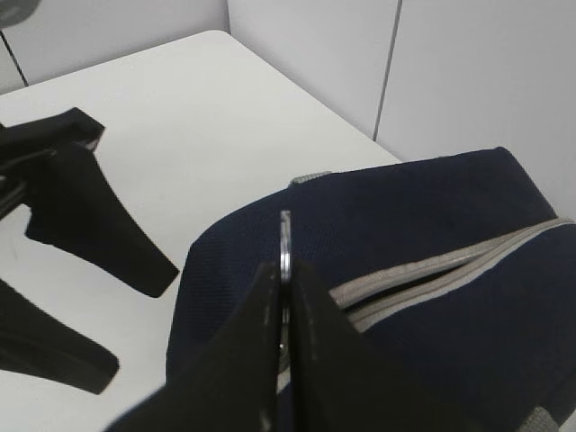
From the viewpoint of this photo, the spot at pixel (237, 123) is 61.6 centimeters away.
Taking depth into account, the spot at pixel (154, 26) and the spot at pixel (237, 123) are 28.1 centimeters apart.
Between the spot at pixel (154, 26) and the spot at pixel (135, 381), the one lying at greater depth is the spot at pixel (154, 26).
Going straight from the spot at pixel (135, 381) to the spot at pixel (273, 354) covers 33.8 centimeters.
